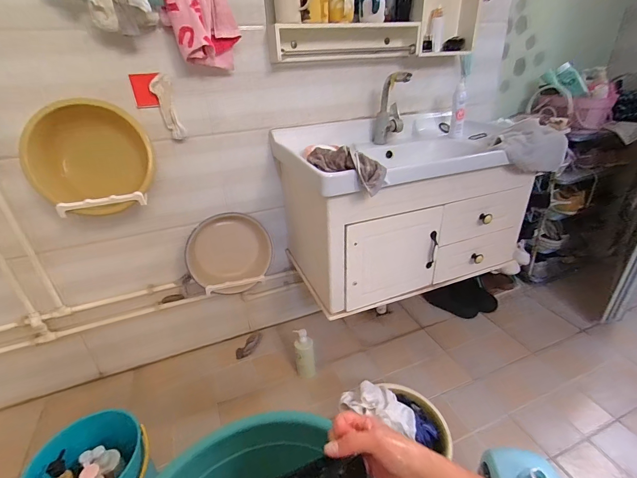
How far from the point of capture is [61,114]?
0.859 meters

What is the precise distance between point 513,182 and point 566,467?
2.836 feet

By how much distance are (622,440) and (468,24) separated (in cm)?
145.9

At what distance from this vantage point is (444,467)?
35.7cm

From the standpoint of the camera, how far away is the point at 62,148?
2.879 ft

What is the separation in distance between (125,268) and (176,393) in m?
0.516

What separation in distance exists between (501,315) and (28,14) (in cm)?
197.3

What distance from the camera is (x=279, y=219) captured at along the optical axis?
4.316 ft

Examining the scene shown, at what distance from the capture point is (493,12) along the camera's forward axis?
133.7 centimetres

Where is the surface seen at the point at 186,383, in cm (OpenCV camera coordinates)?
(-52.6, 57.6, 130.7)

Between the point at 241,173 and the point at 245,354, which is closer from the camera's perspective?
the point at 241,173

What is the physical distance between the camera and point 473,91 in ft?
4.970

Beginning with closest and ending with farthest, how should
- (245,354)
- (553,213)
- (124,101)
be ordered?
(124,101)
(245,354)
(553,213)

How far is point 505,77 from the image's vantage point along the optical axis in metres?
1.487

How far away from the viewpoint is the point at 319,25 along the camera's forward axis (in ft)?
3.283

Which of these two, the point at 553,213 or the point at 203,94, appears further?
the point at 553,213

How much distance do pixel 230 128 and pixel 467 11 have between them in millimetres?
936

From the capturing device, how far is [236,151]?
1161 mm

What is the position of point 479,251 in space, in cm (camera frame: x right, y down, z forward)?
(58.1, 4.4, 118.9)

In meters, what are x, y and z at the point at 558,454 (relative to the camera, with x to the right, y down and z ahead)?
(0.727, 0.655, 0.998)

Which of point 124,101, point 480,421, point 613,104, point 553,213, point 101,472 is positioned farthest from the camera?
point 613,104

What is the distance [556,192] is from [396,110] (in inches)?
36.36

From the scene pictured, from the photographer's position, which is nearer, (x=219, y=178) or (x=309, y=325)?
(x=219, y=178)
